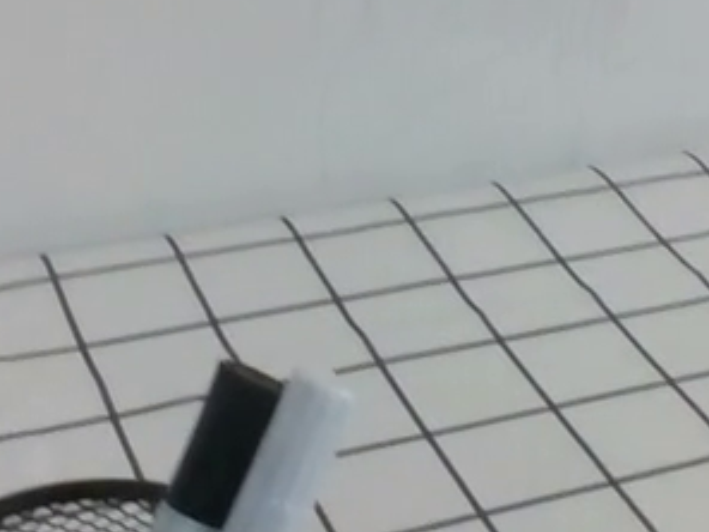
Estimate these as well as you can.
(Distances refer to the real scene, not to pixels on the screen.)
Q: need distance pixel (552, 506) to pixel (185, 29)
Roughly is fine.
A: 8 inches
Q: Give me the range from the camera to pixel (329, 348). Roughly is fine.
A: 21 inches
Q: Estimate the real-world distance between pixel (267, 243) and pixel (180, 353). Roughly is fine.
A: 3 inches
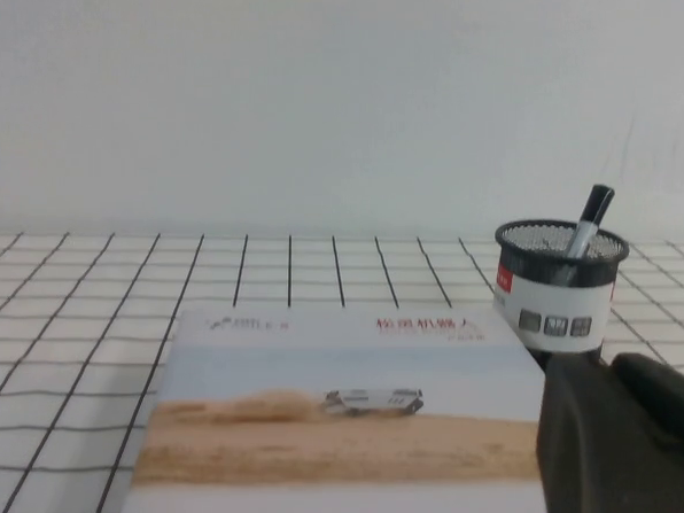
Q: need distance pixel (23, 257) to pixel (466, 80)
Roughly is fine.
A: 20 inches
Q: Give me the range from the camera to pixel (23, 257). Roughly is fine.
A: 28 inches
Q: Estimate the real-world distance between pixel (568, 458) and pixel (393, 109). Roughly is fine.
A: 26 inches
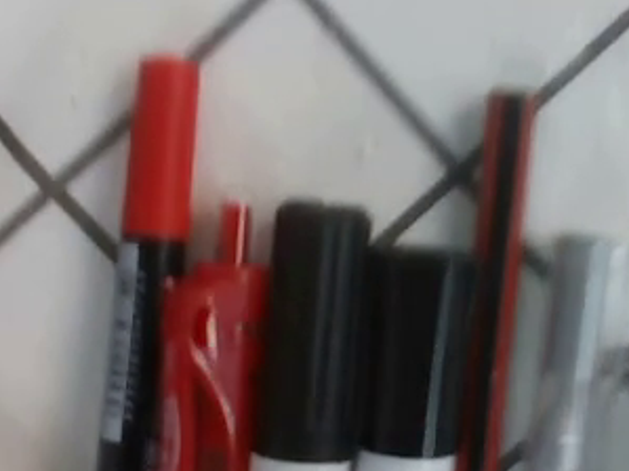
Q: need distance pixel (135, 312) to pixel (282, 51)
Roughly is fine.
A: 2 inches
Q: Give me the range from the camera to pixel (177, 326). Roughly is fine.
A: 8 inches
